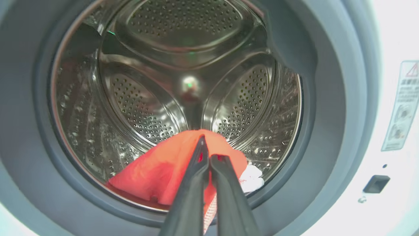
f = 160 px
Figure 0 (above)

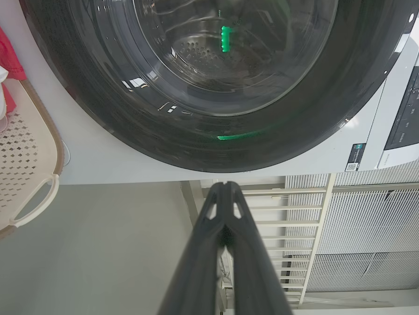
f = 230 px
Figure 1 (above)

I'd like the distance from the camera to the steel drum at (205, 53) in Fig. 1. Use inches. 15.7 inches
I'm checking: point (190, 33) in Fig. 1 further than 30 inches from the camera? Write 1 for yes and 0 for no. 0
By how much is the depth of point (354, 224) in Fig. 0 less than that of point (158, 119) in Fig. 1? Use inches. 10.4 inches
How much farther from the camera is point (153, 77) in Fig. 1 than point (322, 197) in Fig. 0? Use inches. 9.8 inches
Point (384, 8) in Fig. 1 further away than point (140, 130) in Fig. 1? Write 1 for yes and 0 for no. 0
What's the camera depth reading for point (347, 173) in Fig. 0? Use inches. 5.9 inches
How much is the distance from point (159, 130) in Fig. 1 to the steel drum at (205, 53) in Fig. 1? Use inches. 6.3 inches
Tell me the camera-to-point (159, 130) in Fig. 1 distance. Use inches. 16.8 inches
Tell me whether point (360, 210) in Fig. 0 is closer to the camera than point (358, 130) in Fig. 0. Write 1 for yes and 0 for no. 0
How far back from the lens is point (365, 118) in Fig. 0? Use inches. 5.1 inches
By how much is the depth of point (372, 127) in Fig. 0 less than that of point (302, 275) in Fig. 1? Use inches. 73.7 inches
